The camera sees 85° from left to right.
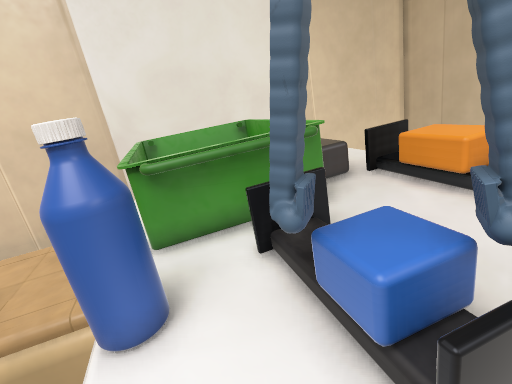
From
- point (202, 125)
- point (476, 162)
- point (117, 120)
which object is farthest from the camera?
point (202, 125)

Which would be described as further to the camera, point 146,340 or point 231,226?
point 231,226

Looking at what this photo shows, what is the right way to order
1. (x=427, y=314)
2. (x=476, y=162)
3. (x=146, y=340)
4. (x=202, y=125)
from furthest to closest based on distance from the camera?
1. (x=202, y=125)
2. (x=476, y=162)
3. (x=146, y=340)
4. (x=427, y=314)

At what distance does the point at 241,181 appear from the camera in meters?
0.483

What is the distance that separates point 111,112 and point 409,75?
1.920 metres

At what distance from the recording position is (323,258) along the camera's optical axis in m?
0.236

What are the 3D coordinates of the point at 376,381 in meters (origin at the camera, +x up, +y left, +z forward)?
(-0.138, -0.088, 0.203)

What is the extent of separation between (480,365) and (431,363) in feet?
0.241

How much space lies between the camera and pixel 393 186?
0.548m

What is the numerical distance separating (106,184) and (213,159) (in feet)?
0.636

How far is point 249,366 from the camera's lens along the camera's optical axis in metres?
0.233

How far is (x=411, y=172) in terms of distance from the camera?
0.571 metres

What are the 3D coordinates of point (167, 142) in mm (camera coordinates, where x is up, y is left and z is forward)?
(152, 272, 857)

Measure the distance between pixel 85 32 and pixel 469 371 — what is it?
1.561m

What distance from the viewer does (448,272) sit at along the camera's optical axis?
0.624ft

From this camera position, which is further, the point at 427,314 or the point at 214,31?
the point at 214,31

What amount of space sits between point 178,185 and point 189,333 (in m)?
0.235

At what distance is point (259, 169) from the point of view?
0.488 m

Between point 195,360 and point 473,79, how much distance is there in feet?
6.600

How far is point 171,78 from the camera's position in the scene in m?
1.354

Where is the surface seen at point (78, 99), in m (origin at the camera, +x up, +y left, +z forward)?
(0.464, 0.891, 1.401)

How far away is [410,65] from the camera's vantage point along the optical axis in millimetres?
1928

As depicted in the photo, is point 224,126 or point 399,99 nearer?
point 224,126
